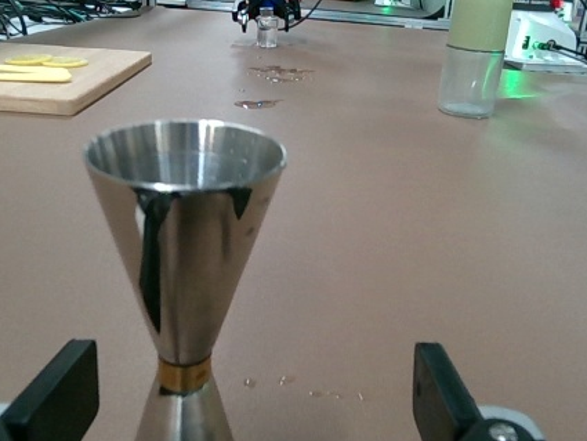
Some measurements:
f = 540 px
Distance from the fingertips to the small metal jigger: 3.2 inches.
